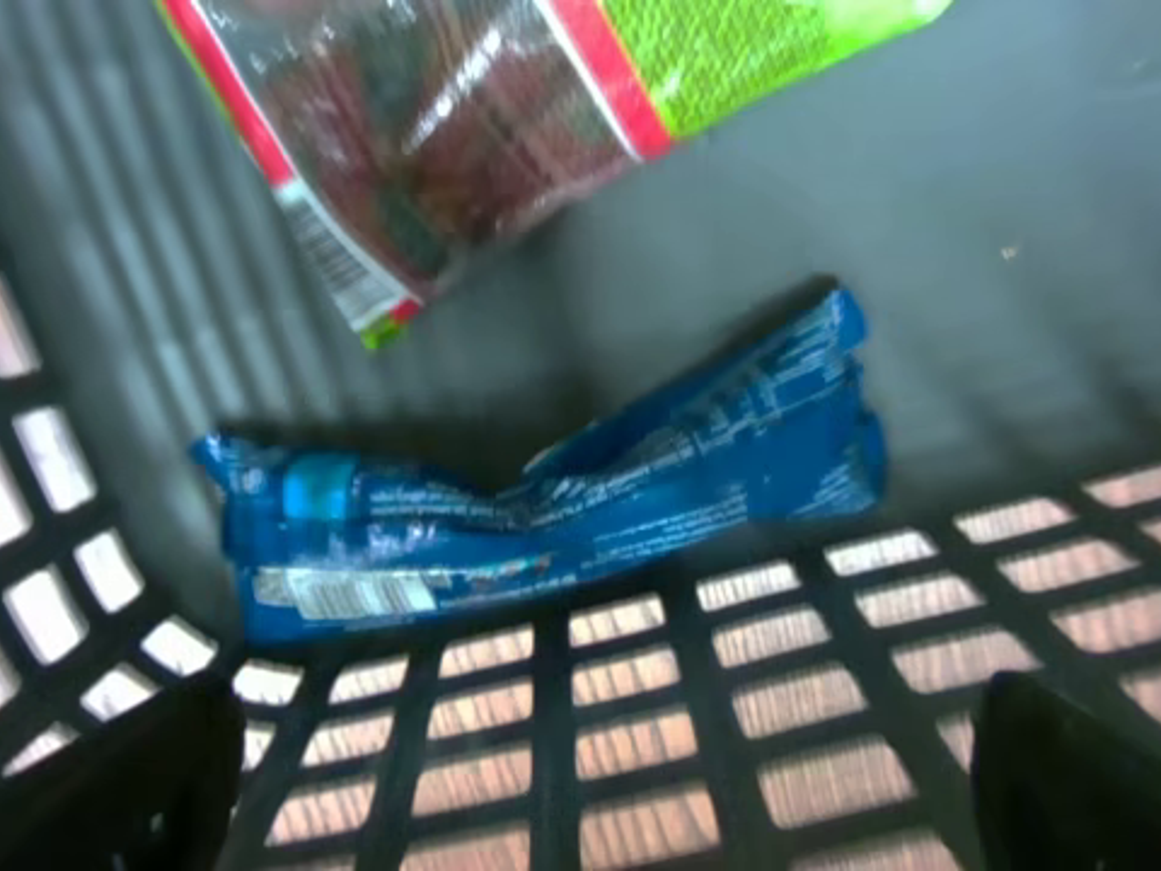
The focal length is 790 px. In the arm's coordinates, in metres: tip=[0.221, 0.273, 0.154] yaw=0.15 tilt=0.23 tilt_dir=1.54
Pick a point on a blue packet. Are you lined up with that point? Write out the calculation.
Blue packet: pixel (368, 545)
Spot straight below the gripper: (576, 489)
Gap right in the image ≈ -0.050 m
Gap up in the image ≈ -0.016 m
Image right, in the arm's axes = (cos(yaw), sin(yaw)) = (cos(0.15), sin(0.15)) = (0.989, 0.149)
Image up, in the arm's axes = (-sin(yaw), cos(yaw)) = (-0.149, 0.989)
Move = gap right · image right + gap up · image up = -0.050 · (0.989, 0.149) + (-0.016) · (-0.149, 0.989) = (-0.047, -0.023) m
Goal = tip + move = (0.221, 0.273) + (-0.047, -0.023) = (0.174, 0.250) m
Length of the move = √((-0.047)² + (-0.023)²) = 0.052 m
Lined up (within 0.02 m)? 0.052 ≥ 0.02, so no
